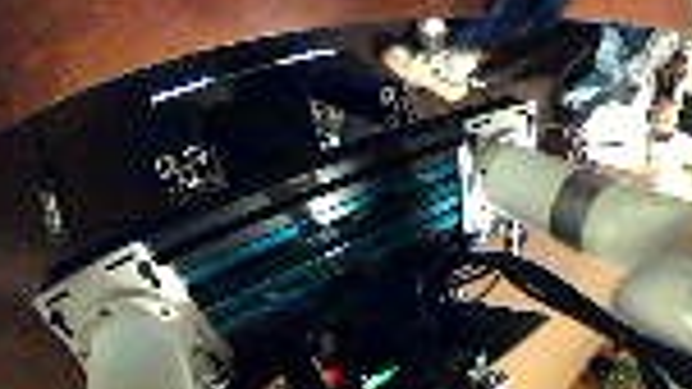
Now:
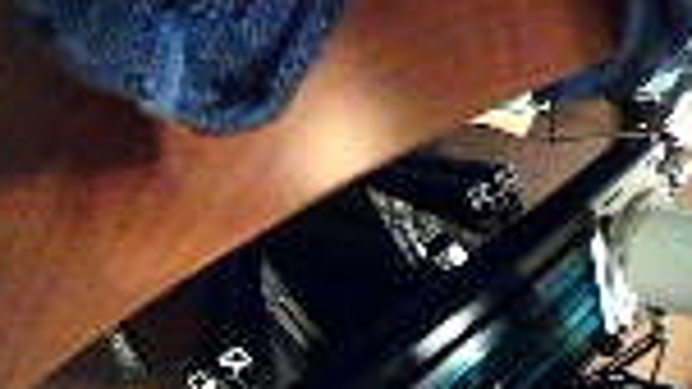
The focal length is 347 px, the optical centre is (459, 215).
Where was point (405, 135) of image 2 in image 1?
[346, 16]
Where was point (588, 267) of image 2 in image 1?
[456, 169]
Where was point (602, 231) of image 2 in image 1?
[469, 143]
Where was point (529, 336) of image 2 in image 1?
[402, 203]
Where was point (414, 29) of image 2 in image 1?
out of view
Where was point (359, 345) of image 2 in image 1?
[281, 168]
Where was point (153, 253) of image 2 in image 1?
[214, 28]
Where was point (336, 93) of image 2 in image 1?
out of view
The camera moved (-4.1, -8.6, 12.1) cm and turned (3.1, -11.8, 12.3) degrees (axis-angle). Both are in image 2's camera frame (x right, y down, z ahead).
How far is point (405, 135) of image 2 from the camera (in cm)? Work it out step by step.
Same point in image 1: (346, 16)
Lens distortion: too large to triangulate
Depth ~ 12.0 cm
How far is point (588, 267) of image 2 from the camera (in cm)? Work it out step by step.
Same point in image 1: (456, 169)
Lens distortion: small
Corrected for the turn = (456, 169) rotated by (-3.1, 11.8, -12.3) degrees = (520, 181)
Disparity in y = 181 - 267 = -86 px
Pixels from centre = 181 - 215 = -34 px
Depth = (focal length * move down - pixels from centre * move ahead) / disparity = (347 * (-8.6) - (-34) * 12.1) / (-86) = (-2984.2 - (-411.4)) / (-86) = -2572.8 / (-86) = 29.9 cm
